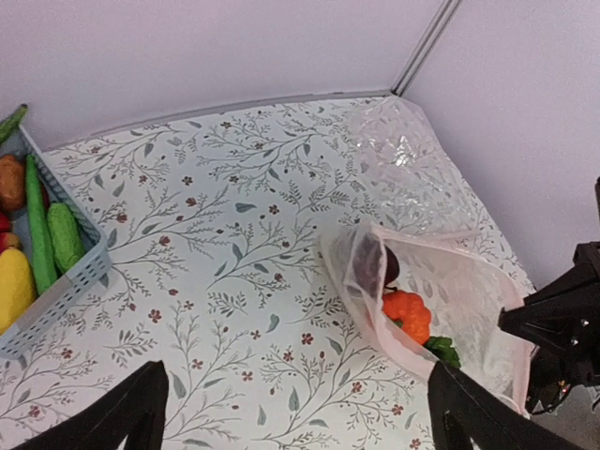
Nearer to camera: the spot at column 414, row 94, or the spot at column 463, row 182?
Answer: The spot at column 463, row 182
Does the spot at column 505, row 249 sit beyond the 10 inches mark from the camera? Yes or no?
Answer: Yes
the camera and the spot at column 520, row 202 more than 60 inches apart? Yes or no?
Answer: No
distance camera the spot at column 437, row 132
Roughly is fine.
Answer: ~31 inches
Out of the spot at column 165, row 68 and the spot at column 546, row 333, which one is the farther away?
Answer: The spot at column 165, row 68
